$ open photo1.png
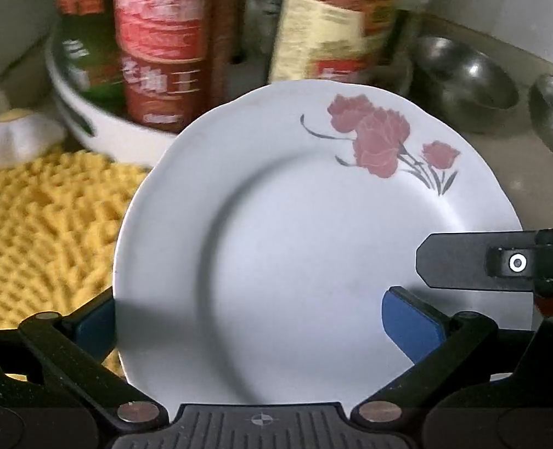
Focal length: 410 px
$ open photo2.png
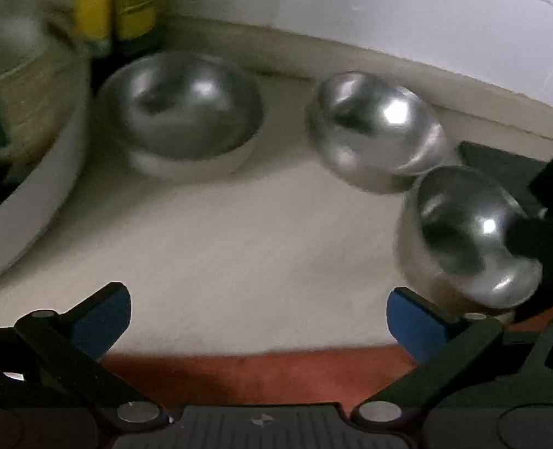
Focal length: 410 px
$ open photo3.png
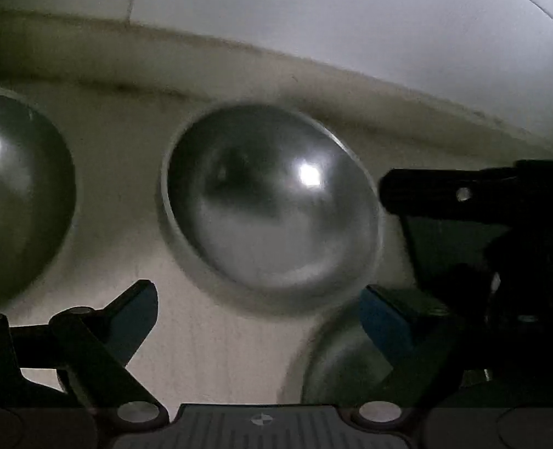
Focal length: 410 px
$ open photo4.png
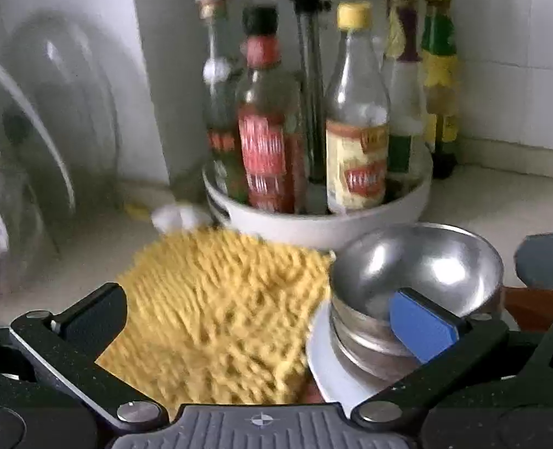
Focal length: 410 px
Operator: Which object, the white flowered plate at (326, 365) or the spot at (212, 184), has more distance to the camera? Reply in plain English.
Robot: From the camera's viewpoint, the farther of the white flowered plate at (326, 365) and the spot at (212, 184) is the spot at (212, 184).
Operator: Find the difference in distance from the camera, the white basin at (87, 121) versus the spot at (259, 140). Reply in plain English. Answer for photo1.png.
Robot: Depth-wise, the white basin at (87, 121) exceeds the spot at (259, 140) by 0.080 m.
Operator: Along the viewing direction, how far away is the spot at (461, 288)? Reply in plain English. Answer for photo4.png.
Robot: From the lens, the spot at (461, 288) is about 0.248 m away.
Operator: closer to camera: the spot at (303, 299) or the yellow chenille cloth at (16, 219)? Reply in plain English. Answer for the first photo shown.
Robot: Of the spot at (303, 299) and the yellow chenille cloth at (16, 219), nearest the camera position is the spot at (303, 299).
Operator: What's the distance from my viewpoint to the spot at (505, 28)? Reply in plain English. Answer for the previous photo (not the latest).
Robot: The z-distance from the camera to the spot at (505, 28) is 0.264 m.
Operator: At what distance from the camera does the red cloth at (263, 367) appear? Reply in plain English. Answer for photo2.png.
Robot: The picture puts the red cloth at (263, 367) at a depth of 0.217 m.
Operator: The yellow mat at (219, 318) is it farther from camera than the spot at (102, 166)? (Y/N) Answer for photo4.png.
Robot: N.
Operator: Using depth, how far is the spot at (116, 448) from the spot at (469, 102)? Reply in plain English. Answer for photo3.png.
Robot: distance from the spot at (116, 448) to the spot at (469, 102) is roughly 0.377 m
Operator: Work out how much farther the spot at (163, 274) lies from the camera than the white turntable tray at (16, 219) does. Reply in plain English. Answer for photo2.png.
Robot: Subtracting the depth of the white turntable tray at (16, 219) from that of the spot at (163, 274) gives 0.046 m.
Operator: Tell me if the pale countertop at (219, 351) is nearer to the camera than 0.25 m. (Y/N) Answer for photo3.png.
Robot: Y.
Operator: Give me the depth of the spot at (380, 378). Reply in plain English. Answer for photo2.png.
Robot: The camera depth at the spot at (380, 378) is 0.226 m.
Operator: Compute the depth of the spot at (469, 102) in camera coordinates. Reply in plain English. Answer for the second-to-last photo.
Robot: The estimated depth of the spot at (469, 102) from the camera is 0.336 m.
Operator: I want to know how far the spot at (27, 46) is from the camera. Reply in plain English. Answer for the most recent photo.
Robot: The spot at (27, 46) has a depth from the camera of 0.424 m.
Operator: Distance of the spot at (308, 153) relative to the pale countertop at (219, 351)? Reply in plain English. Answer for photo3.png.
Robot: As the crow flies, the pale countertop at (219, 351) to the spot at (308, 153) is 0.110 m.
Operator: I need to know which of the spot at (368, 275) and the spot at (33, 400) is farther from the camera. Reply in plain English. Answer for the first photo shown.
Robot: Comparing the spot at (368, 275) with the spot at (33, 400), the object at greater depth is the spot at (368, 275).
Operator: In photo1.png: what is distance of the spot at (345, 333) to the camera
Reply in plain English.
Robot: In camera coordinates, the spot at (345, 333) has a depth of 0.143 m.
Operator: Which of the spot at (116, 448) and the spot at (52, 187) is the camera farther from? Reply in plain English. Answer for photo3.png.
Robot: As for the spot at (116, 448) and the spot at (52, 187), the farther away is the spot at (52, 187).
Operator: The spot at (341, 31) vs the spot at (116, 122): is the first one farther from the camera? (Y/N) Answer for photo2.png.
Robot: Y.
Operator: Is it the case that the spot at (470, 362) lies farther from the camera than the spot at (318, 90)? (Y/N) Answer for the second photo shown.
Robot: N.
